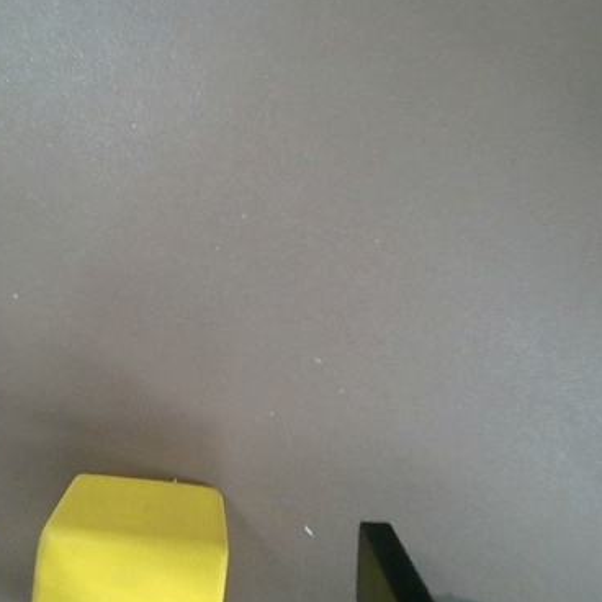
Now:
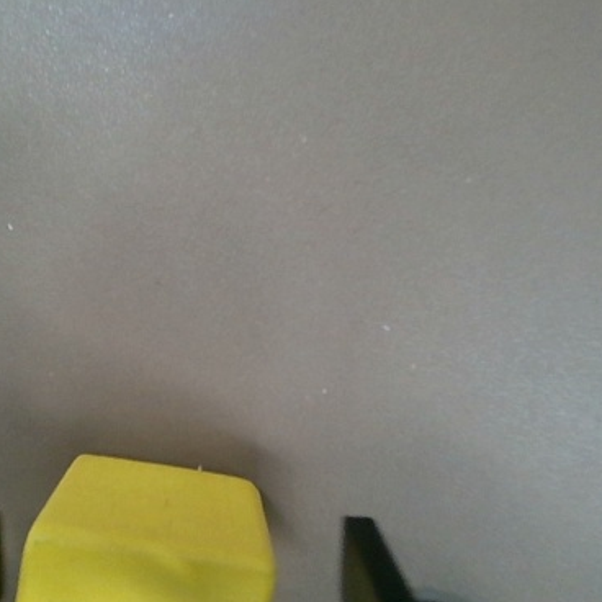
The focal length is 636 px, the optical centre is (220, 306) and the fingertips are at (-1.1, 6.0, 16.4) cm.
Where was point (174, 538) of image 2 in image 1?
[151, 533]
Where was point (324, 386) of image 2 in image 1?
[271, 410]
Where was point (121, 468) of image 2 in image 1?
[111, 483]
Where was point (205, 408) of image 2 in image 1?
[176, 431]
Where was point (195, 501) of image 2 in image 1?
[169, 506]
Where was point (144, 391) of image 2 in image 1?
[127, 421]
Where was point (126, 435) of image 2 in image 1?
[115, 457]
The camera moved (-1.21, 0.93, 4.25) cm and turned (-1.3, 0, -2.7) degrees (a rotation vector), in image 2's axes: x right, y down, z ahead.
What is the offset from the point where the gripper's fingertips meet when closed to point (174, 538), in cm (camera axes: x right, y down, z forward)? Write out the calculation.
Same point in image 1: (151, 533)
Lens distortion: small
With the camera's turn undone = (151, 533) rotated by (1.3, 0, 2.7) degrees = (141, 513)
Parallax in x = 141 − 174 = -33 px
Pixels from centre = 141 − 220 = -79 px
Depth = (focal length × move right − pixels from centre × move ahead) ÷ parallax = (636 × (-1.21) − (-79) × 4.25) ÷ (-33) = (-769.56 − (-335.75)) ÷ (-33) = -433.81 ÷ (-33) = 13.1 cm
Right of the camera = (x − centre x) × depth ÷ focal length = (174 − 220) × 13.1 ÷ 636 = -0.9 cm
Down from the camera = (y − centre y) × depth ÷ focal length = (538 − 306) × 13.1 ÷ 636 = 4.8 cm
From the fingertips = (right, down, depth) − fingertips = (-0.9, 4.8, 13.1) − (-1.1, 6.0, 16.4) = (0.2, -1.2, -3.3) cm
If I closed now, would that point be between the fingertips? maybe
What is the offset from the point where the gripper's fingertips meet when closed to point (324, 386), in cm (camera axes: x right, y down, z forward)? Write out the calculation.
Same point in image 1: (271, 410)
Lens distortion: small
With the camera's turn undone = (271, 410) rotated by (1.3, 0, 2.7) degrees = (266, 398)
Parallax in x = 266 − 324 = -58 px
Pixels from centre = 266 − 220 = 46 px
Depth = (focal length × move right − pixels from centre × move ahead) ÷ parallax = (636 × (-1.21) − 46 × 4.25) ÷ (-58) = (-769.56 − 195.5) ÷ (-58) = -965.06 ÷ (-58) = 16.6 cm
Right of the camera = (x − centre x) × depth ÷ focal length = (324 − 220) × 16.6 ÷ 636 = 2.7 cm
Down from the camera = (y − centre y) × depth ÷ focal length = (386 − 306) × 16.6 ÷ 636 = 2.1 cm
From the fingertips = (right, down, depth) − fingertips = (2.7, 2.1, 16.6) − (-1.1, 6.0, 16.4) = (3.8, -3.9, 0.2) cm
If I closed now, would that point be between the fingertips? no
